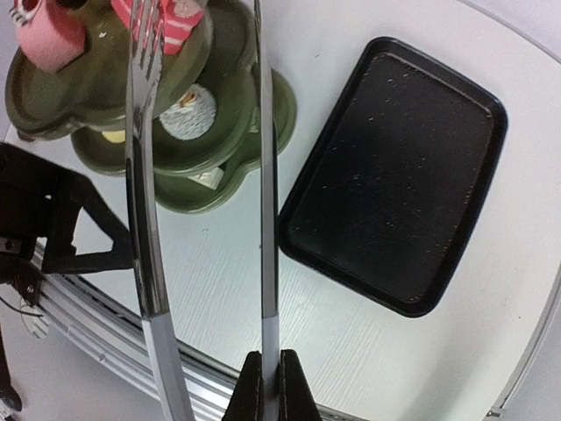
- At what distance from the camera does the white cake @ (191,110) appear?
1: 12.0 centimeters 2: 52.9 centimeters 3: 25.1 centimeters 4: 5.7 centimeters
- 3
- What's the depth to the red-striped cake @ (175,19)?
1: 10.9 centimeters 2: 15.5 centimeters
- 2
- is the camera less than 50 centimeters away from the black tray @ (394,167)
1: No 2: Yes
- 2
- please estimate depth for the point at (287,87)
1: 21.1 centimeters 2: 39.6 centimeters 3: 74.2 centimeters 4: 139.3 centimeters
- 2
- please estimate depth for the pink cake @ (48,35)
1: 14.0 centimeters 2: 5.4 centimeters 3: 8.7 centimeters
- 1
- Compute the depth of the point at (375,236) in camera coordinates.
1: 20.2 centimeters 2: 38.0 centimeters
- 2
